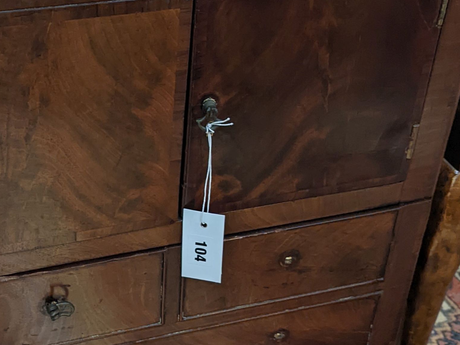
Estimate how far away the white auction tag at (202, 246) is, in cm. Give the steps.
Edge pixels: (203, 211), (199, 279)
True size ≈ 7.4 cm
Size in pixels = √((203 − 199)² + (279 − 211)²) = 68 px
Focal length ≈ 830 px
Distance from the camera = focal length × true size / size in pixels = 830 × 7.4 / 68 = 90.3 cm
